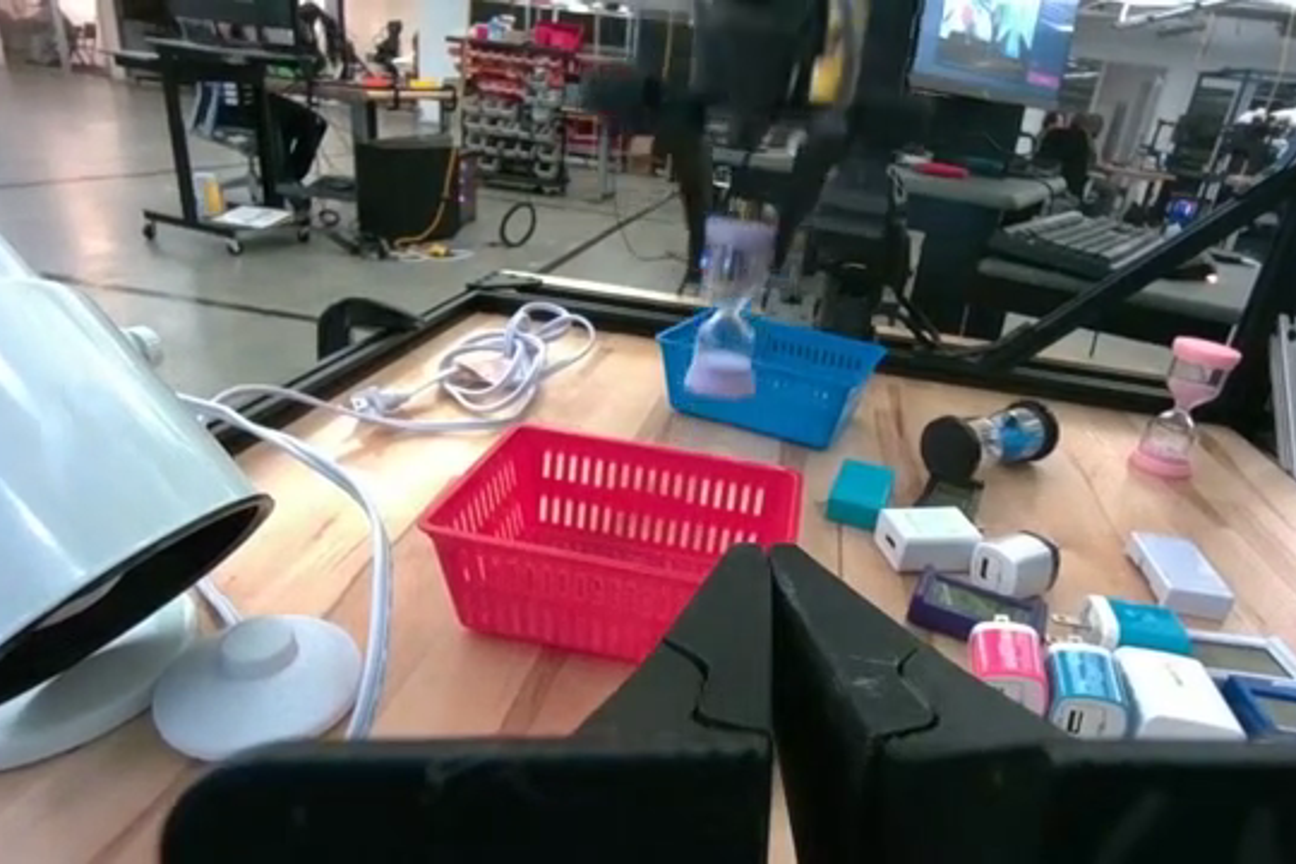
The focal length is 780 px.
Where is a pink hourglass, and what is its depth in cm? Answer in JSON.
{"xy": [1203, 363], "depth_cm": 55.9}
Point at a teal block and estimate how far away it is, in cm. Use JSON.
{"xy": [862, 488], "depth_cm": 47.7}
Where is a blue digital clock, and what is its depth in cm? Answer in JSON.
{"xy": [1282, 711], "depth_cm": 33.1}
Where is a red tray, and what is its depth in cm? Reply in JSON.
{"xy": [584, 526], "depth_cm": 41.5}
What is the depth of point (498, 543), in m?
0.307
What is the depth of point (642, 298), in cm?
81.5
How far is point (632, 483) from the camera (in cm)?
40.4
